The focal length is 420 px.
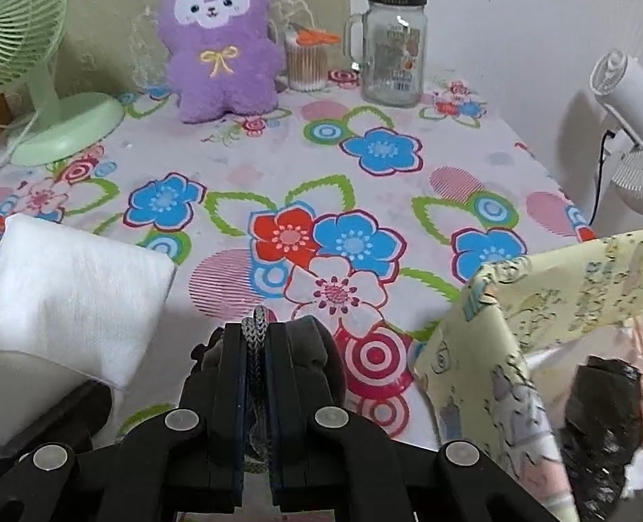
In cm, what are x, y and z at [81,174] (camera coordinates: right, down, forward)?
(-25.4, -9.0, 38.6)

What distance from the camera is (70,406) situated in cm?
10.3

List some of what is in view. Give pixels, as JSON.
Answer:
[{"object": "yellow bag", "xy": [615, 282]}]

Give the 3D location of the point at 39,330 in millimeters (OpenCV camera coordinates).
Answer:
(-81, 22, 102)

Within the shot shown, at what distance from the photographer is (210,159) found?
0.397 metres

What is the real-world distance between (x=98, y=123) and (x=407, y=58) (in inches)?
14.92

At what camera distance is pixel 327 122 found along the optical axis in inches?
17.59

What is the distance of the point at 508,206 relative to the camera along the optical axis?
1.144ft

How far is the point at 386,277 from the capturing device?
0.957ft

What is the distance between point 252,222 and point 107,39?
402 mm

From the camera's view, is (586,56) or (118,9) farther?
(586,56)

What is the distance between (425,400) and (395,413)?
1.9 centimetres

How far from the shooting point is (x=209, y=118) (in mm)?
452

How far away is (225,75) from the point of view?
423 mm

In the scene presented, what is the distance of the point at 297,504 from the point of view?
0.228 ft

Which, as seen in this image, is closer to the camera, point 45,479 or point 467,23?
point 45,479

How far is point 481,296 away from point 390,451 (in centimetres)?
10.0

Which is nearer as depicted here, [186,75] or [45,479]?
[45,479]
